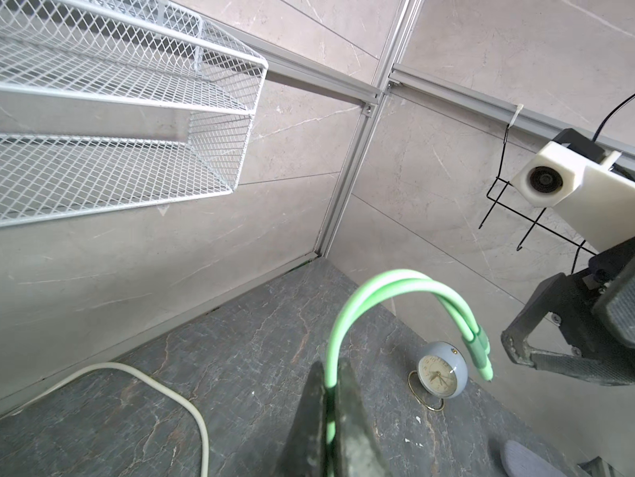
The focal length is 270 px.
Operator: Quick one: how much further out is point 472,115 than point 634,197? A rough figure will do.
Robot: Around 37 centimeters.
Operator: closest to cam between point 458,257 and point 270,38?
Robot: Point 270,38.
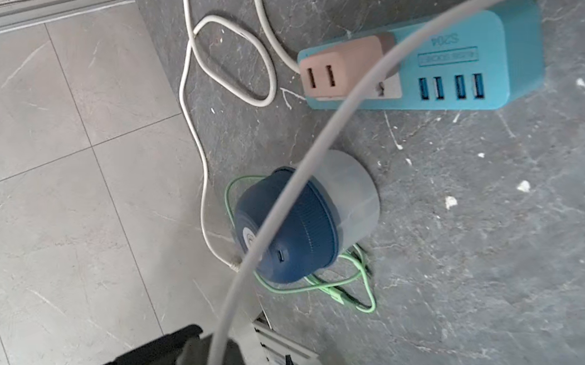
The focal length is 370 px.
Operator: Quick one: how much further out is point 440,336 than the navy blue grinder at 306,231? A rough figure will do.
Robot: Around 6 centimeters.
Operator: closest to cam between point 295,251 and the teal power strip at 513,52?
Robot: The teal power strip at 513,52.
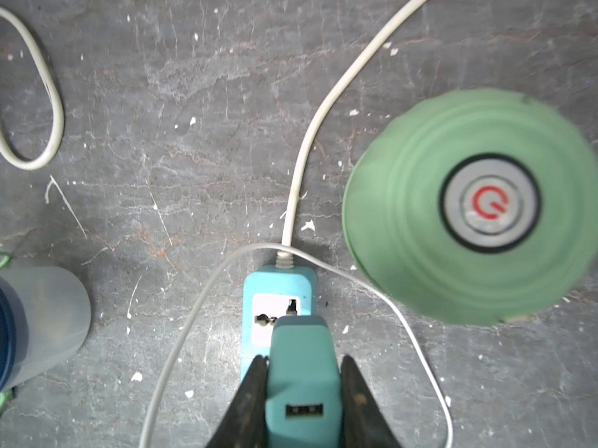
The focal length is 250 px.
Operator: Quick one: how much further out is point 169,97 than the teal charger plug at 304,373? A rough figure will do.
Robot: Around 15 centimeters.
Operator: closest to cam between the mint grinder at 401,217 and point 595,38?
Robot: The mint grinder at 401,217.
